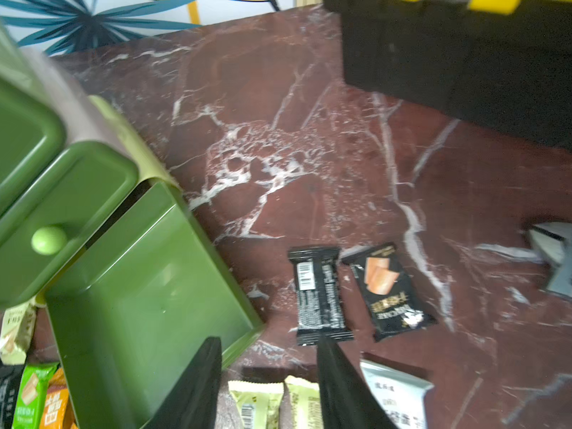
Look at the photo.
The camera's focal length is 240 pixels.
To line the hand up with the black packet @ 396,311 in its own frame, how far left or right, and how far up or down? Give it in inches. right 4.4 in, then down 3.2 in
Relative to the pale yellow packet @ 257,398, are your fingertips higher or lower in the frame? higher
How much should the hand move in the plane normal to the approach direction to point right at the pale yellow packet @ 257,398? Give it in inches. left 0.4 in, then down 6.2 in
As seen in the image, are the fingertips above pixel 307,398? yes
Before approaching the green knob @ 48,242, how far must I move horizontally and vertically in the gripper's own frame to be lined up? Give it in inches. left 8.0 in, then down 1.4 in
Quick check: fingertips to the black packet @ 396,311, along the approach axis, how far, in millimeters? approx. 92 mm
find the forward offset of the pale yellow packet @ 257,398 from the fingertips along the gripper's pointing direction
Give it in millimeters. approx. 65 mm
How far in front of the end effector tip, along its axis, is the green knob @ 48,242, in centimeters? approx. 12.2 cm
